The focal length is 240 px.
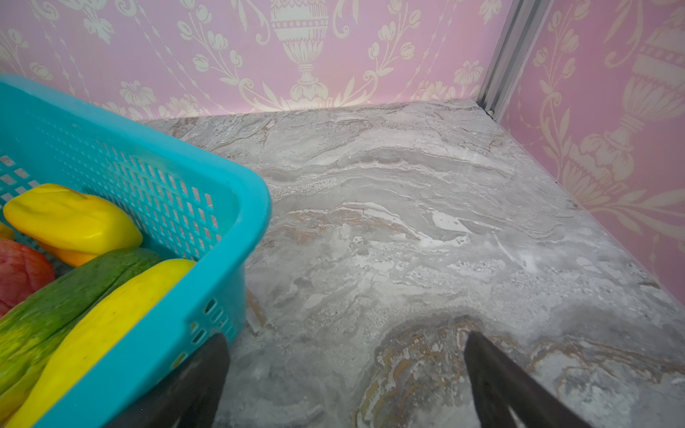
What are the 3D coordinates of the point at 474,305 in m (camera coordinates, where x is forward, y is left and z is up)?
(0.184, -0.101, -0.068)

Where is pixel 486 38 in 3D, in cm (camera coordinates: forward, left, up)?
(39.1, -23.5, 26.2)

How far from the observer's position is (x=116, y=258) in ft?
0.541

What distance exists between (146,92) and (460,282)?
53.3 cm

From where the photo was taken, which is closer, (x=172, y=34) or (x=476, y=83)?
(x=172, y=34)

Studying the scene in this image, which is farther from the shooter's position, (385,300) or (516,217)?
(516,217)

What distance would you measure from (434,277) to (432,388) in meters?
0.075

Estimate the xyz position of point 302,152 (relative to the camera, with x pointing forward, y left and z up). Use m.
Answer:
(0.323, 0.054, 0.073)

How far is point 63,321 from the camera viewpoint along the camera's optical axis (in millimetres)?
135

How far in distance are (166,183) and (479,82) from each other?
19.83 inches

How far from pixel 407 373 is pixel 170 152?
192 mm

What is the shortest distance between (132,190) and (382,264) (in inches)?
8.00

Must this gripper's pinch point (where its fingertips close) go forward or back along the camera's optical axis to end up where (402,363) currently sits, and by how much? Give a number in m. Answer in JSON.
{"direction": "forward", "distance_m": 0.064}

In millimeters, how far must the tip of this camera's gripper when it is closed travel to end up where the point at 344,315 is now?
87

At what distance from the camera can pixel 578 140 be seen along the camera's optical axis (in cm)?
31.1

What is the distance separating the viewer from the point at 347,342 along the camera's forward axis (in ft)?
0.550

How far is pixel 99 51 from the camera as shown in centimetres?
36.2

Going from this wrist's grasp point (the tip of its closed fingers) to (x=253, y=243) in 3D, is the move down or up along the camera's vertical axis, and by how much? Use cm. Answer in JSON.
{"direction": "up", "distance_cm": 3.7}

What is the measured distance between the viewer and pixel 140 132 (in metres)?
0.150

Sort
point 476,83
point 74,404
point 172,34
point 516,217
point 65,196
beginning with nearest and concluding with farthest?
point 74,404 < point 65,196 < point 516,217 < point 172,34 < point 476,83

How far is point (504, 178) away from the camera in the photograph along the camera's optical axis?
285mm

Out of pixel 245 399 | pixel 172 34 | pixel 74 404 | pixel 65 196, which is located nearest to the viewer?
pixel 74 404

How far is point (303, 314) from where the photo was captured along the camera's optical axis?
0.180 m

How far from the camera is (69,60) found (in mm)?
366

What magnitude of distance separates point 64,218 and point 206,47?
31.1 cm

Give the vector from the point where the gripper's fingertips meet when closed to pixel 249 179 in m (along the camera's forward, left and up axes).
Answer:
(0.031, 0.050, 0.066)
